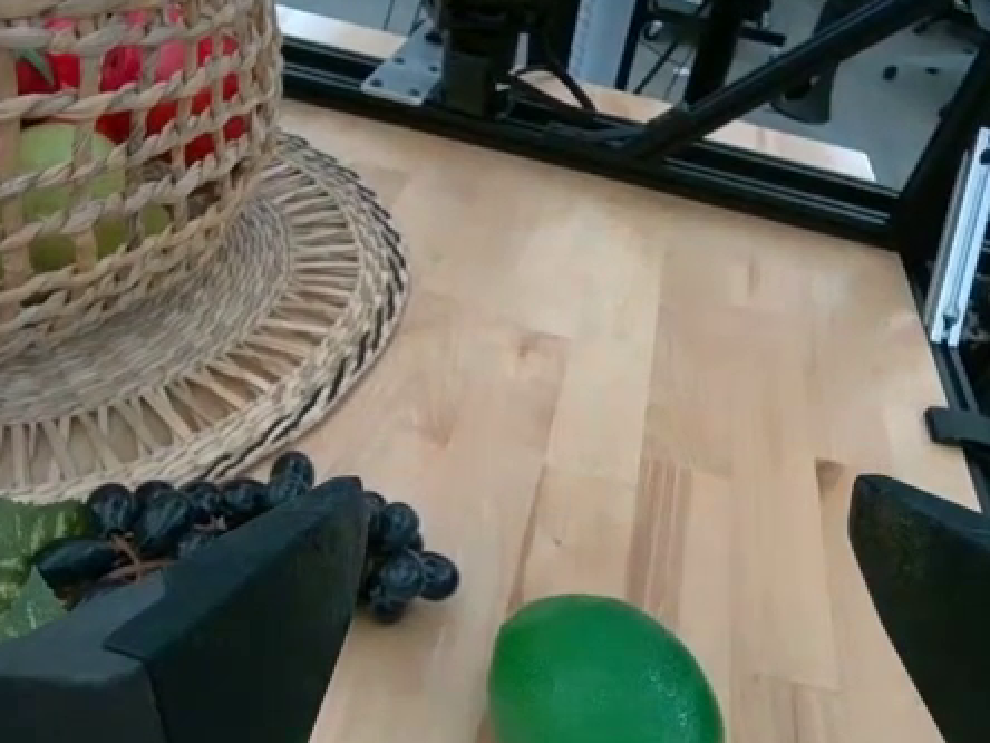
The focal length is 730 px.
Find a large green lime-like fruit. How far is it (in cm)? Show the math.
Pixel: (596, 683)
Opposite edges: (489, 688), (710, 688)
Size in pixels = 710 - 489 = 221 px
True size ≈ 7.0 cm
Distance from the camera = focal length · true size / size in pixels = 730 · 7.0 / 221 = 23.1 cm
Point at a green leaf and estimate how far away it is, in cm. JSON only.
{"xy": [23, 525], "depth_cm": 23.2}
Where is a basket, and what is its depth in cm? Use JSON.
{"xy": [52, 108], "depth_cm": 23.0}
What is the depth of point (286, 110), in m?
0.555
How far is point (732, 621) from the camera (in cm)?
30.5
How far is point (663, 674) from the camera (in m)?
0.222
